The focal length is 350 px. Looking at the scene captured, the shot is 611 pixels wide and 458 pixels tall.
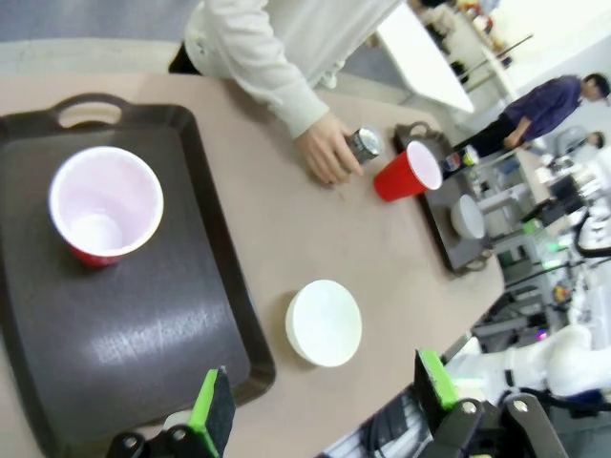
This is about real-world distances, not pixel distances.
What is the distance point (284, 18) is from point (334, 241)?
38.3 centimetres

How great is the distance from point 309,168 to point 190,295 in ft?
0.987

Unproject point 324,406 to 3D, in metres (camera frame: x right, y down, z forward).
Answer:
(0.026, 0.240, 0.441)

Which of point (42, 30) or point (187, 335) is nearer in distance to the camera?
point (187, 335)

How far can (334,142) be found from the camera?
503 millimetres

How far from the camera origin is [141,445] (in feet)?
0.275

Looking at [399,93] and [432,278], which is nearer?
[432,278]

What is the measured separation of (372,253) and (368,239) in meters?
0.027

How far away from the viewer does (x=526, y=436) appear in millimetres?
68

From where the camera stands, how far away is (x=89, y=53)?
122.1 centimetres

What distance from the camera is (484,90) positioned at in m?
3.299

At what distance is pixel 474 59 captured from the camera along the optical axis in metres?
3.256

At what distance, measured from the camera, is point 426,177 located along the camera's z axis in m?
0.599

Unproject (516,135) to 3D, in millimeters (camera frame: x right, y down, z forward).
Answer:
(1412, -666, 1957)

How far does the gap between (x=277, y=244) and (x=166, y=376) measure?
23.4cm

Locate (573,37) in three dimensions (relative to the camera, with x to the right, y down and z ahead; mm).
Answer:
(2732, -2004, 2323)

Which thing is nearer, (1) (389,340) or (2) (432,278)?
(1) (389,340)

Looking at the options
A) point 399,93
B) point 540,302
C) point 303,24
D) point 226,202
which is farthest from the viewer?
point 399,93

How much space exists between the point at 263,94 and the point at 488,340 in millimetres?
2811

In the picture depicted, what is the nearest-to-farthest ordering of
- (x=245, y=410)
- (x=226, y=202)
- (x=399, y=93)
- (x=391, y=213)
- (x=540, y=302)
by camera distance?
(x=245, y=410), (x=226, y=202), (x=391, y=213), (x=540, y=302), (x=399, y=93)

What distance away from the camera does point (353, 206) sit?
613 mm

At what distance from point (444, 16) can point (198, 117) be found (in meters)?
3.909

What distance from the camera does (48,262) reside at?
0.292 m
